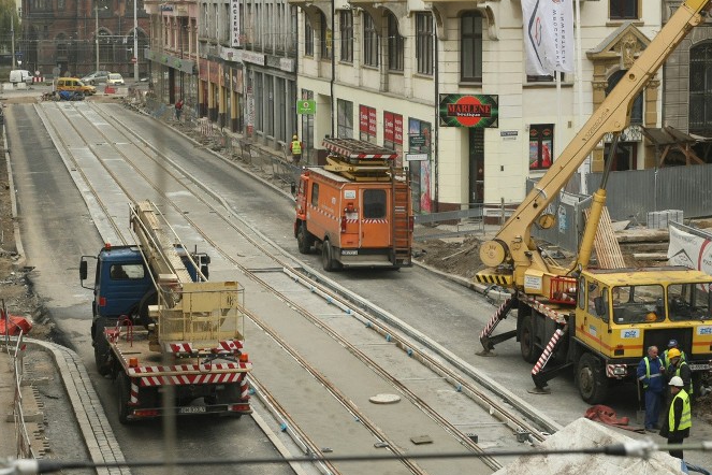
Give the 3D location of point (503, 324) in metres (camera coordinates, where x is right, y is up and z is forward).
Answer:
(3.06, -1.80, 28.13)

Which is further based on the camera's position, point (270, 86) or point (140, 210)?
point (270, 86)

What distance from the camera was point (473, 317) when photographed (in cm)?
2939

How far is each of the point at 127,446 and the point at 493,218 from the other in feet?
77.9

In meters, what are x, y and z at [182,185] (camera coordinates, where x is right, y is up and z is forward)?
(-6.93, 2.07, 53.33)

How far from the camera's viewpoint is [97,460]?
1865 centimetres

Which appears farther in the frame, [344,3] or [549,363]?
[344,3]

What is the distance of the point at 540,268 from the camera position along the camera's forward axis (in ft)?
84.6

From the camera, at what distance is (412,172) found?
47.2m

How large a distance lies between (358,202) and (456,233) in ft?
27.2

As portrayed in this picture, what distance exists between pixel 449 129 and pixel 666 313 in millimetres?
23572

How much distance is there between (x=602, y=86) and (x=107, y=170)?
76.9 feet

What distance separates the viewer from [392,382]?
23.7 metres

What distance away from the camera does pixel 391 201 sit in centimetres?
3315

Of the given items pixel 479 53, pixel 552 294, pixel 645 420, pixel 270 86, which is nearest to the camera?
pixel 645 420

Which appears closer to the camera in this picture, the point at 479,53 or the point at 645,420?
the point at 645,420

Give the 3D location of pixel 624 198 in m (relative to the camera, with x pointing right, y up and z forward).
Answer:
(7.85, 1.15, 39.54)

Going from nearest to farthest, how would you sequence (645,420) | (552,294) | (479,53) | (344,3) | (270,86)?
(645,420) < (552,294) < (479,53) < (344,3) < (270,86)

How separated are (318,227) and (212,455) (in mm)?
16651

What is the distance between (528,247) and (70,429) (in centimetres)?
1029

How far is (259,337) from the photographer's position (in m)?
27.4

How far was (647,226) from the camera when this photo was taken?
38783mm

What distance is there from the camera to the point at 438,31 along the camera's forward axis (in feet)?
145
